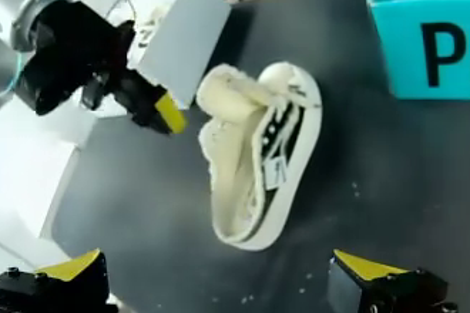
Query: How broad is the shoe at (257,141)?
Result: 0.133 meters
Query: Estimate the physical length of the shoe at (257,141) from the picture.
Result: 0.197 meters
